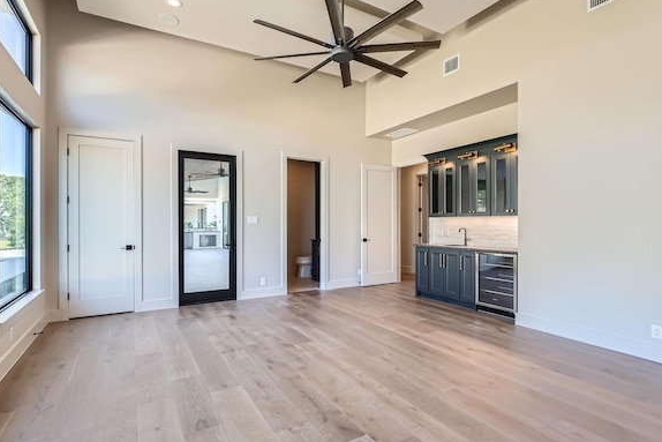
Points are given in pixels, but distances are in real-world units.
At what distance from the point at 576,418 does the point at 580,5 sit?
159 inches

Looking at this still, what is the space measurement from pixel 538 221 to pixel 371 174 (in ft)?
11.3

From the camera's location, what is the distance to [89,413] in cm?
224

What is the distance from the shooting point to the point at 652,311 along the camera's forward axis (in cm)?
328

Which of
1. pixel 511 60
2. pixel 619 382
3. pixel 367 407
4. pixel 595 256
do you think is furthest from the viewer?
pixel 511 60

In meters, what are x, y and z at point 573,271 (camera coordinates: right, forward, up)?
(2.66, 3.84, -0.56)

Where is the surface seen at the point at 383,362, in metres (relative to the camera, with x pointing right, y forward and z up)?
(0.48, 3.14, -1.31)

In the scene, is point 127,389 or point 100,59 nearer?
point 127,389

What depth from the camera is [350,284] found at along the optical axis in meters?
6.80

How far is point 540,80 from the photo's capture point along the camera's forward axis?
412cm

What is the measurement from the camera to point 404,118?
602 cm

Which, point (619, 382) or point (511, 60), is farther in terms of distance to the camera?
point (511, 60)

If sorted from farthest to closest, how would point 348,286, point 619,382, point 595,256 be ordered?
point 348,286
point 595,256
point 619,382

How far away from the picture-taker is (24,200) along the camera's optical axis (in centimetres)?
380

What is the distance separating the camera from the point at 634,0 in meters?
3.38

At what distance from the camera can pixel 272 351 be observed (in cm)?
340

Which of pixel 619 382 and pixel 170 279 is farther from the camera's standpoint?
pixel 170 279

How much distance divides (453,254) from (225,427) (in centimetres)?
425

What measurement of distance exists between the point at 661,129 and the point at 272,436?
417cm

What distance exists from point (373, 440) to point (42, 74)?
531 cm

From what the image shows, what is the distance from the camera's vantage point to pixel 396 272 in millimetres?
7351

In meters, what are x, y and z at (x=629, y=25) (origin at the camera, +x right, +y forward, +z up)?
(2.89, 3.43, 1.90)

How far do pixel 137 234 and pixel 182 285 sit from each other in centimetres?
101
